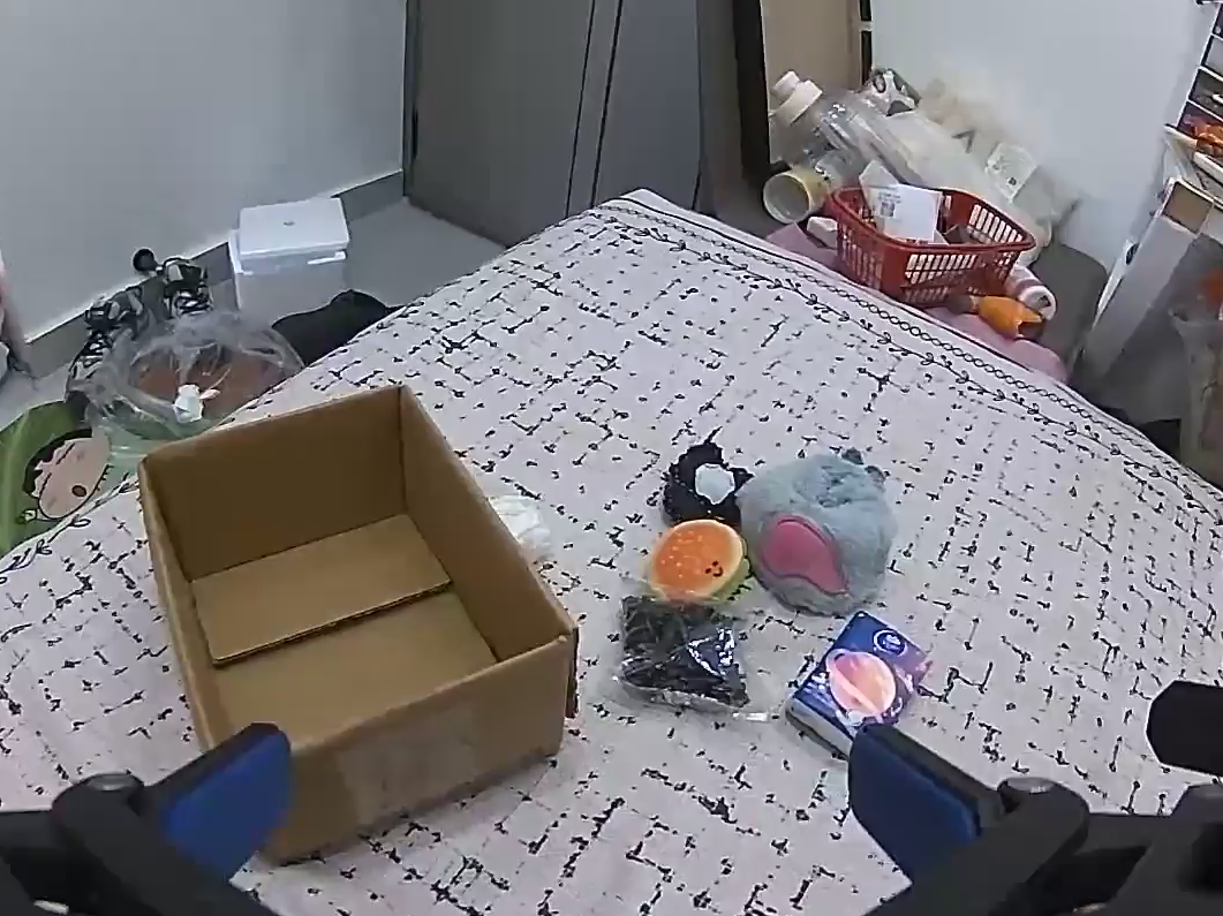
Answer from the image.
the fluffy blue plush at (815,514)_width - 8.3 cm
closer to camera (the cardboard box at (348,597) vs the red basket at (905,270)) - The cardboard box
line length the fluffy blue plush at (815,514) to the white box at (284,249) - 115.3 cm
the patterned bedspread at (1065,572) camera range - 50.8 cm
